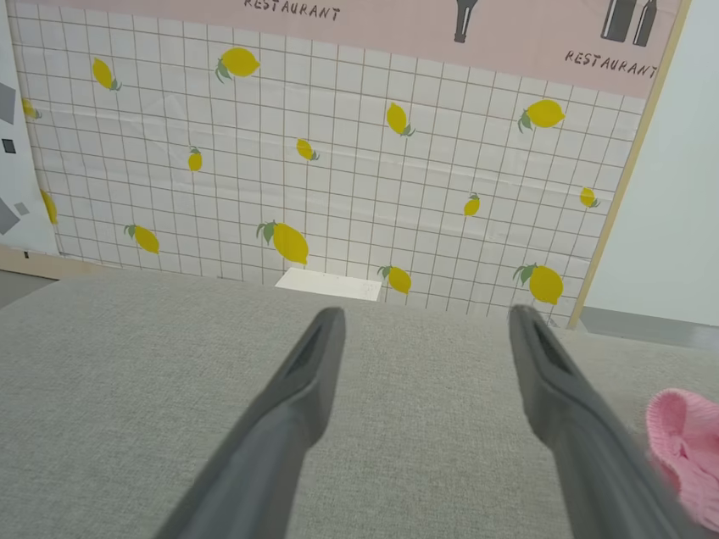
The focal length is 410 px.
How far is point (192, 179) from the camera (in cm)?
88.2
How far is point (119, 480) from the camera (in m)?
0.22
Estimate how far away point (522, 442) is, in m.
0.28
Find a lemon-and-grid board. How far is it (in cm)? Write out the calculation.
Position in the image: (251, 153)
Edge pixels: (28, 126), (610, 207)
Size in the image = sqrt((610 - 28)^2 + (207 - 126)^2) = 588 px
Physical size ≈ 124.7 cm
Depth = focal length * physical size / size in the image = 410 * 124.7 / 588 = 87.0 cm
